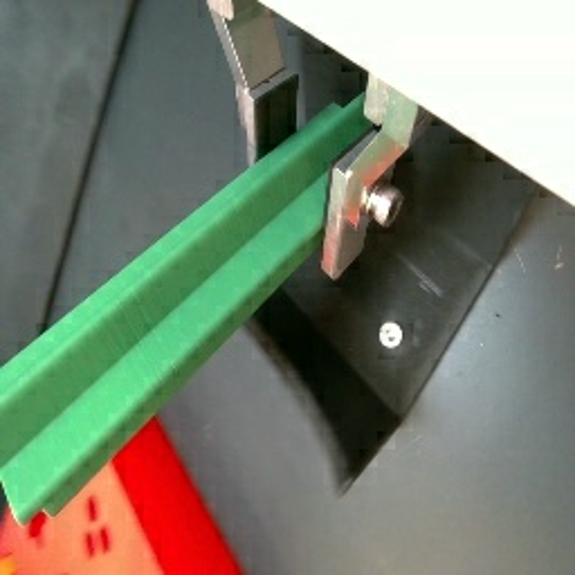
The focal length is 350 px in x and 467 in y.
the surface at (504, 207) camera range (mm): 155
the surface at (558, 382) camera range (mm): 149
the surface at (403, 131) camera range (mm): 108
the surface at (129, 445) camera range (mm): 258
